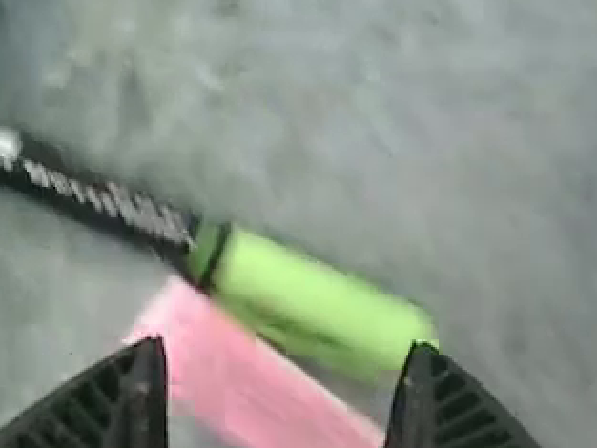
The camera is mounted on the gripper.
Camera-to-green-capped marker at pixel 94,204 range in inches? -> 6
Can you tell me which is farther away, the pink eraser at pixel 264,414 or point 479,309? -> point 479,309
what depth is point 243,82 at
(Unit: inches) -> 7
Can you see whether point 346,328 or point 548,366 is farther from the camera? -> point 548,366
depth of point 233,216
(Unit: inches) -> 7
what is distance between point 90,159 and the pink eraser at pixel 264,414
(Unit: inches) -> 2
